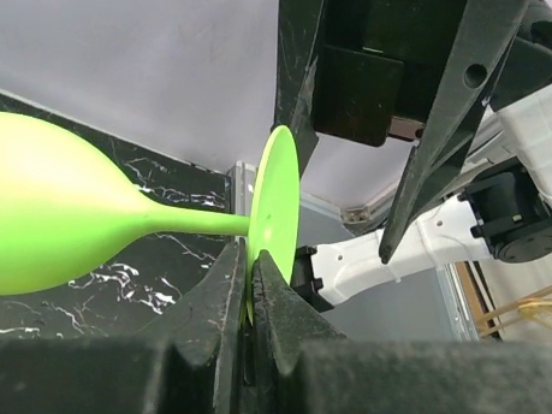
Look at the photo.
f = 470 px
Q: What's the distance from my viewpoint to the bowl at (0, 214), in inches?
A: 6.0
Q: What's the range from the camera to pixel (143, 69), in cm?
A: 65.3
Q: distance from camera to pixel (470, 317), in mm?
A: 964
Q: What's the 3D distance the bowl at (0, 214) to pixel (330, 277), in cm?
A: 44.7
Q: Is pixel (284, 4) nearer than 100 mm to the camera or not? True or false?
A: false
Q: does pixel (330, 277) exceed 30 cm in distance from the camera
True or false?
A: true
